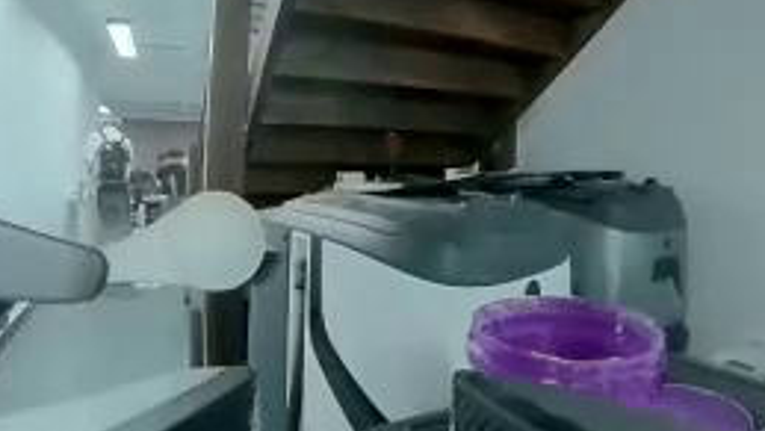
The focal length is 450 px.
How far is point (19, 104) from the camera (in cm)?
253.7
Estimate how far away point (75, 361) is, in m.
2.206
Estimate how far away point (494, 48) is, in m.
1.783
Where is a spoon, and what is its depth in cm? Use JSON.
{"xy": [187, 243], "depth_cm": 20.3}
